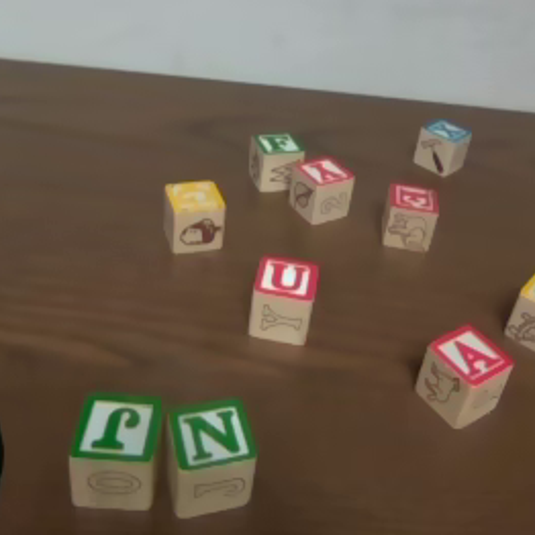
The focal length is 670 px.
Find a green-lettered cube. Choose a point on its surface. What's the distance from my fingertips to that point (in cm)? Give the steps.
Where the fingertips would meet: pixel (289, 427), depth ≈ 9.5 cm
Green-lettered cube: pixel (213, 440), depth ≈ 25.0 cm
Forward = object depth - fingertip depth = 25.0 - 9.5 = 15.5 cm
Right of the fingertips ≈ -3.0 cm
Down from the fingertips ≈ 5.9 cm
Straight-line distance = √(forward² + right² + down²) = √(15.5² + (-3.0)² + 5.9²) = 16.9 cm
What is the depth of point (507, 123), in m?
0.606
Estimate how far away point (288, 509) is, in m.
0.262
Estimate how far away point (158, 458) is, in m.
0.253
